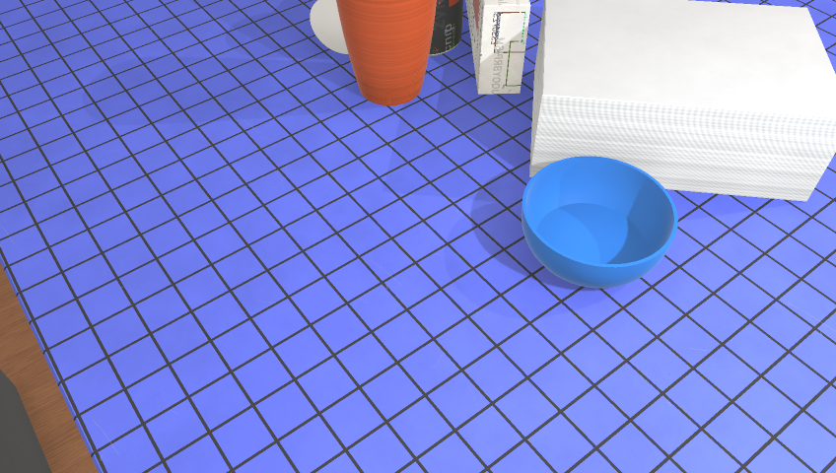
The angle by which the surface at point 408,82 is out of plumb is 10 degrees.
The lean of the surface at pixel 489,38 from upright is 0 degrees.
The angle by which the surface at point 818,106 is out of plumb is 90 degrees.
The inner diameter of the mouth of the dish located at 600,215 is 10.7 cm.
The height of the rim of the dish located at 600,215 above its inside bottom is 3.9 cm.
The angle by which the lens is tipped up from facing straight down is 41 degrees.
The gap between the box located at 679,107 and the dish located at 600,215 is 1.3 cm.
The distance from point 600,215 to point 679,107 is 10.1 cm.
